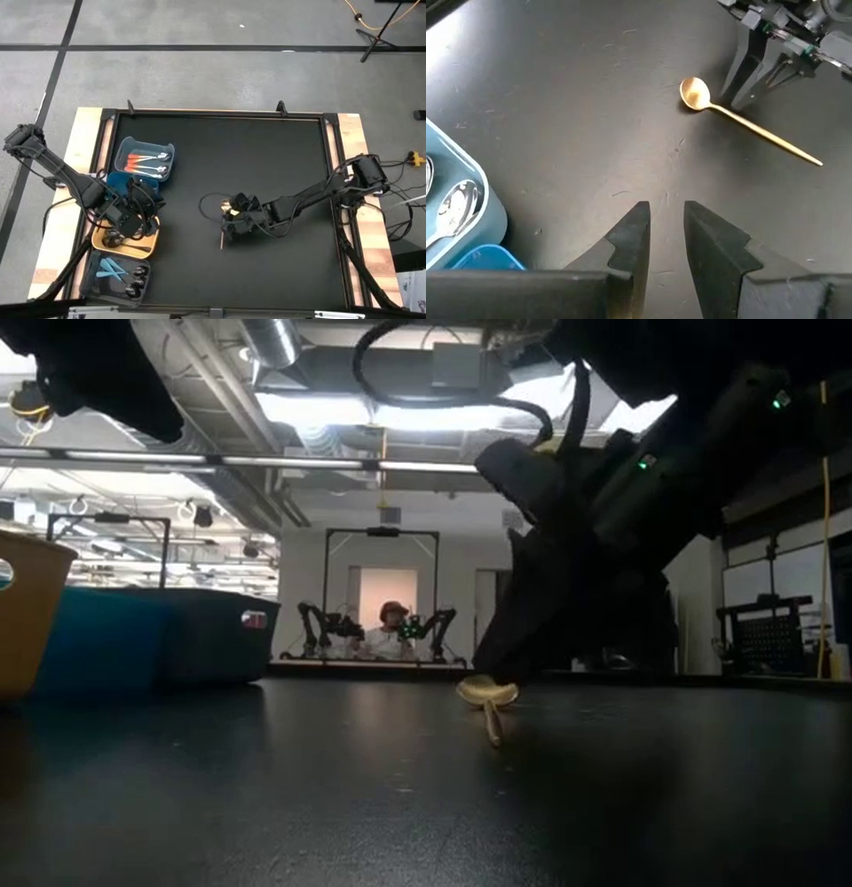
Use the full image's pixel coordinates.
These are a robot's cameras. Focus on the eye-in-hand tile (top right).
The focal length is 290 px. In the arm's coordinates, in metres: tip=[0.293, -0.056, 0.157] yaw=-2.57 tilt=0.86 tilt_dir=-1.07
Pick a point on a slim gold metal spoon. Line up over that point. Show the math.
Slim gold metal spoon: pixel (742, 121)
Going straight down, the gripper lands at: (636, 274)
Error right in the image ≈ 0.120 m
Error up in the image ≈ 0.164 m
Image right, in the arm's axes = (cos(yaw), sin(yaw)) = (cos(-2.57), sin(-2.57)) = (-0.841, -0.541)
Image up, in the arm's axes = (-sin(yaw), cos(yaw)) = (0.541, -0.841)
Move = error right × image right + error up × image up = 0.120 × (-0.841, -0.541) + 0.164 × (0.541, -0.841) = (-0.012, -0.203) m
Goal = tip + move = (0.293, -0.056) + (-0.012, -0.203) = (0.281, -0.259) m
Length of the move = √((-0.012)² + (-0.203)²) = 0.203 m
Lined up before the move (within 0.02 m)? 0.203 ≥ 0.02, so no
